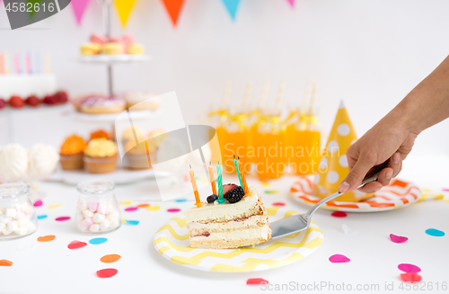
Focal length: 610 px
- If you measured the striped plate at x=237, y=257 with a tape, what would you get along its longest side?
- about 8.6 in
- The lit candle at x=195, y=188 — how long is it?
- about 2.3 in
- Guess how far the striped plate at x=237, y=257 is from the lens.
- about 31.6 in
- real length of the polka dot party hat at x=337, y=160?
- about 6.4 in
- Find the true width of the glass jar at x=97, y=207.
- about 2.9 in
